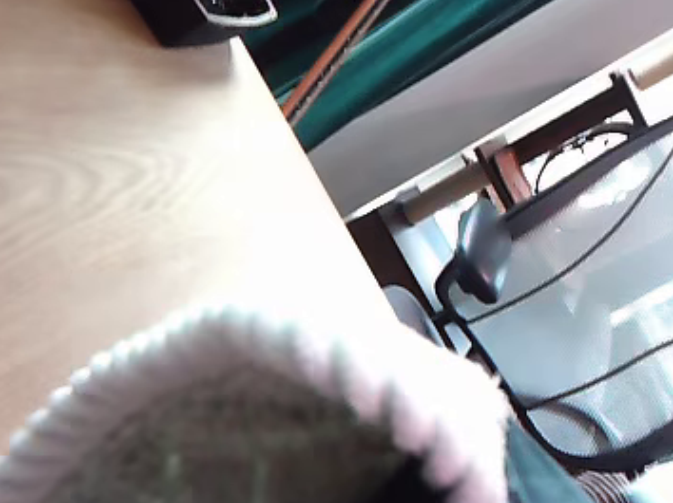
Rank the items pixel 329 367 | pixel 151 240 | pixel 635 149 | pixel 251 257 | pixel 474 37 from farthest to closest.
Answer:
pixel 474 37 → pixel 635 149 → pixel 251 257 → pixel 151 240 → pixel 329 367

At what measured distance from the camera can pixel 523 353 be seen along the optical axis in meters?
1.424

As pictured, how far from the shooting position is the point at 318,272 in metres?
0.639

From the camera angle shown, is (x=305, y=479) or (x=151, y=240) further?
(x=151, y=240)

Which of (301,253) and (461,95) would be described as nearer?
(301,253)

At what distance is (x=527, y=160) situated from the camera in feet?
6.566

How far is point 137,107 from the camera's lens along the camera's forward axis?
0.546 m

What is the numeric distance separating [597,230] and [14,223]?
1.059 m

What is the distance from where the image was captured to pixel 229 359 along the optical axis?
3.93 inches

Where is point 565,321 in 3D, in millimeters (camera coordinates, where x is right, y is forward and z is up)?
(376, 1382, -116)

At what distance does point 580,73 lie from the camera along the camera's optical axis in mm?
1802

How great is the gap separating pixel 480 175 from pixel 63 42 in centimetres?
160.1

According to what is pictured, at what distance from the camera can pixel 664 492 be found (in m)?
0.277

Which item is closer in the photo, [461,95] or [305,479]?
[305,479]

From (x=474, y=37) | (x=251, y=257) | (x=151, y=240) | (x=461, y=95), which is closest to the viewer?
(x=151, y=240)

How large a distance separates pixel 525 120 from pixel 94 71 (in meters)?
1.538

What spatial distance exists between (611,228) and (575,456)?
16.04 inches

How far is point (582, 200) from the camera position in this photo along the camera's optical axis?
130.1 centimetres

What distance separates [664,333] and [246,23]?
974 mm

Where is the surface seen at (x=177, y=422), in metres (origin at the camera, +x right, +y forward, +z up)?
(-0.019, 0.107, -0.021)

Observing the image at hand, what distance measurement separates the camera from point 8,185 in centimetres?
42.4

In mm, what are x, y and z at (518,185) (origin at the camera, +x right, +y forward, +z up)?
(414, 1932, 153)

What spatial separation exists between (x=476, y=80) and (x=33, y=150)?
1510 millimetres
